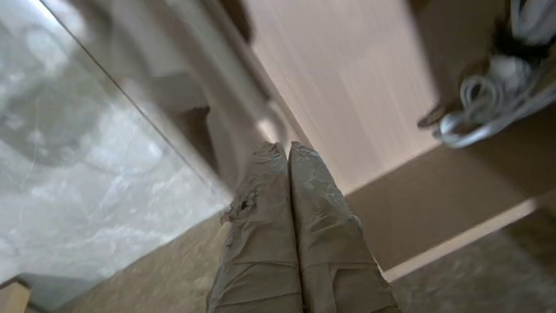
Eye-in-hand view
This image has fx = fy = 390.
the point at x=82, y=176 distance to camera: 0.643 meters
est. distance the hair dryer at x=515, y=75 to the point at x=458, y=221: 0.146 meters
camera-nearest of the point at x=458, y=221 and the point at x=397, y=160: the point at x=458, y=221
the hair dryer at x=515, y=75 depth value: 0.365 meters
